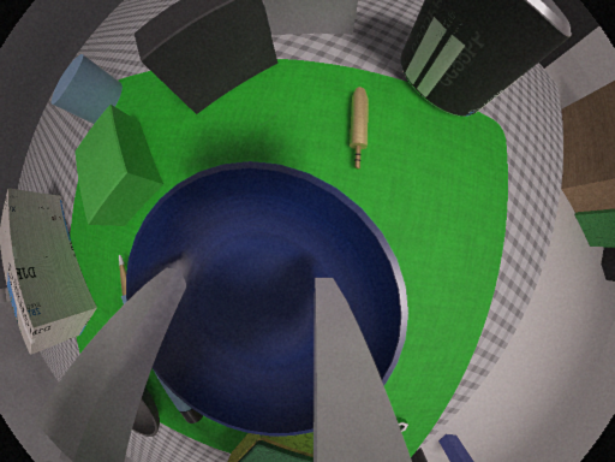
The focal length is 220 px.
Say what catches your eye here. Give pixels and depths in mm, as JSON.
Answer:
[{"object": "bowl", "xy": [263, 290], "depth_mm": 122}, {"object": "cylinder", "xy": [100, 99], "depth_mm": 115}, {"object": "plug", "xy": [358, 124], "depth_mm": 115}, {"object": "block", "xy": [115, 170], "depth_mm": 93}, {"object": "can", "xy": [464, 63], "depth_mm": 72}]

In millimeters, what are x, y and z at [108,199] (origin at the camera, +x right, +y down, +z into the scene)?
(-121, -19, 96)

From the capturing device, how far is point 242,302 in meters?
0.12

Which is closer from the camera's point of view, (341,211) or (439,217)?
(341,211)

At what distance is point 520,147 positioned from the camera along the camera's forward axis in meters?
0.12

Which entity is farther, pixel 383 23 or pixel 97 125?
pixel 383 23

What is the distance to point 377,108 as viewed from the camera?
125mm

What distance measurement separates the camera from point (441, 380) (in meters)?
0.12

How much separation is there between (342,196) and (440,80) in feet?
0.33

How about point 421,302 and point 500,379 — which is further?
point 500,379

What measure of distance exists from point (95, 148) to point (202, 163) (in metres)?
0.08

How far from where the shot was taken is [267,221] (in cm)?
11.7

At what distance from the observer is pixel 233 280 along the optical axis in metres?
0.12

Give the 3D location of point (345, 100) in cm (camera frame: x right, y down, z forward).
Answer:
(2.5, -8.4, 12.6)

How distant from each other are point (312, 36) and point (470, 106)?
0.422 feet

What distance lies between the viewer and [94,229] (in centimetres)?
13.5

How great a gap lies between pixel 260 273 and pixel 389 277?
0.07m

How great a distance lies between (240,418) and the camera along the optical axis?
0.10 m
